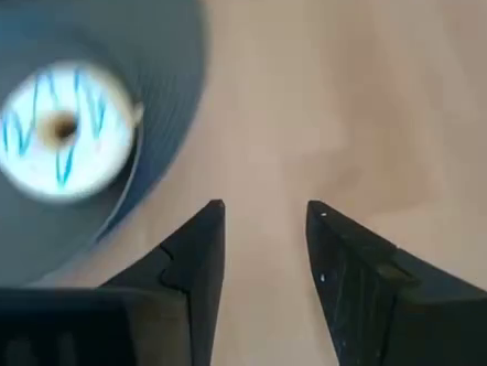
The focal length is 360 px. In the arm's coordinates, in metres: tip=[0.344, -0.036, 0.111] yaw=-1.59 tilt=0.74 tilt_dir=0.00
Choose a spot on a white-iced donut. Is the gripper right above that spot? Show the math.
White-iced donut: pixel (66, 122)
Going straight down, the gripper lands at: (253, 268)
Gap right in the image ≈ -0.114 m
Gap up in the image ≈ 0.083 m
Image right, in the arm's axes = (cos(yaw), sin(yaw)) = (cos(-1.59), sin(-1.59)) = (-0.019, -1.000)
Image up, in the arm's axes = (-sin(yaw), cos(yaw)) = (1.000, -0.019)
Move = gap right × image right + gap up × image up = -0.114 × (-0.019, -1.000) + 0.083 × (1.000, -0.019) = (0.085, 0.112) m
Target = tip + move = (0.344, -0.036) + (0.085, 0.112) = (0.429, 0.076) m
Distance to move = √(0.085² + 0.112²) = 0.141 m
Lined up (within 0.02 m)? 0.141 ≥ 0.02, so no
